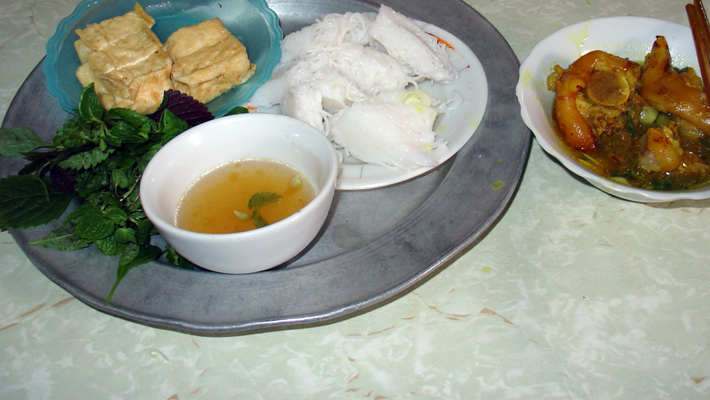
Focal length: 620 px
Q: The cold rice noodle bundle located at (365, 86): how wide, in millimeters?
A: 105mm
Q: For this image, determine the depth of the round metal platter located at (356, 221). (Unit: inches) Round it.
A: 14in
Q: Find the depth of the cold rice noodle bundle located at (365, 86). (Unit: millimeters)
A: 400mm
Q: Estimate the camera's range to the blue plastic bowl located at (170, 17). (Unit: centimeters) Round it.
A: 44cm
